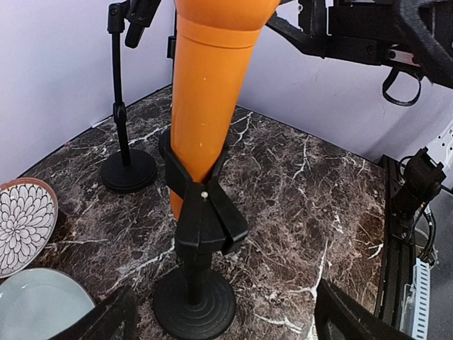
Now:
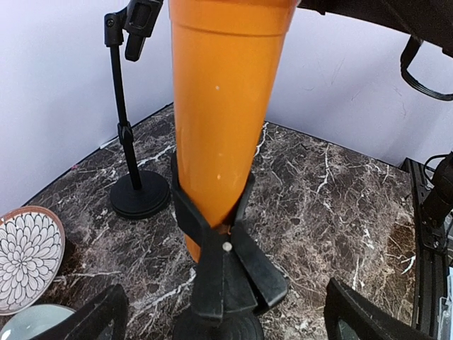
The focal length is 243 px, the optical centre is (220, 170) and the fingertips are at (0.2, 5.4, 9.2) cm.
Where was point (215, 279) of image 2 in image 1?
[194, 216]
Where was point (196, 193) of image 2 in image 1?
[183, 154]
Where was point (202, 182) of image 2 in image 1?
[188, 146]
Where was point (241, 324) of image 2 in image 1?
[215, 289]
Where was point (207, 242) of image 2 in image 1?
[189, 190]
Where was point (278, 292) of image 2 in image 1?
[241, 231]
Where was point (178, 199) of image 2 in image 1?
[168, 158]
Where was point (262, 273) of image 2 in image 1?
[230, 215]
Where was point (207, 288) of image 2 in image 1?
[187, 223]
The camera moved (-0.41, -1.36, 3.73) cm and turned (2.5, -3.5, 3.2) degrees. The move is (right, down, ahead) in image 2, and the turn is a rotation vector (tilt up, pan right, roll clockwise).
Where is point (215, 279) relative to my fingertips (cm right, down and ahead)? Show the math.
Match in image 1: (194, 216)
Lens distortion: too large to triangulate
Estimated depth ~ 8.8 cm
Right of the camera ~ -0.2 cm
Down from the camera ~ 4.2 cm
Offset = (right, down, depth) - fingertips = (-0.2, 4.2, 8.8) - (0.2, 5.4, 9.2) = (-0.4, -1.2, -0.4) cm
Between the fingers? maybe
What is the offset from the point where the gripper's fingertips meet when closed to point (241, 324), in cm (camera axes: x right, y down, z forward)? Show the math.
Match in image 1: (215, 289)
Lens distortion: too large to triangulate
Estimated depth ~ 24.5 cm
Right of the camera ~ 2.5 cm
Down from the camera ~ 18.0 cm
Offset = (right, down, depth) - fingertips = (2.5, 18.0, 24.5) - (0.2, 5.4, 9.2) = (2.3, 12.6, 15.3) cm
Between the fingers? no
